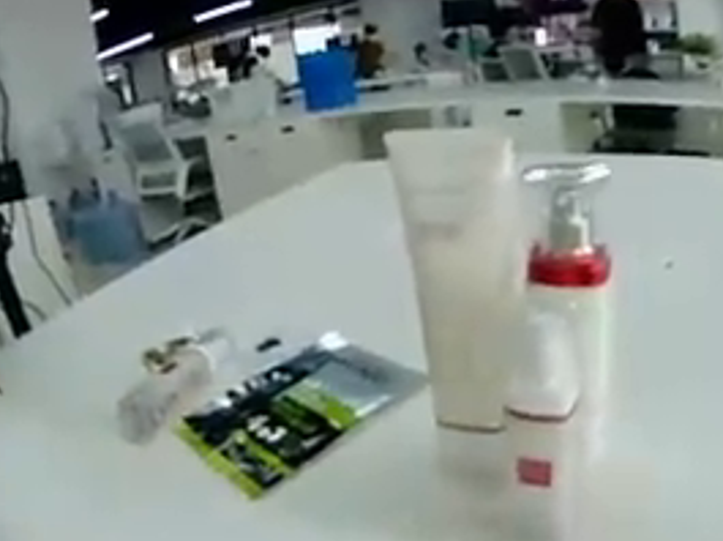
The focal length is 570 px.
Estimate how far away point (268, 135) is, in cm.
283.2
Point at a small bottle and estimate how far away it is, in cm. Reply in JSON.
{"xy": [541, 413], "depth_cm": 21.8}
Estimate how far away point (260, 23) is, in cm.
506.8
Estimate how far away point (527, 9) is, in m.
4.352
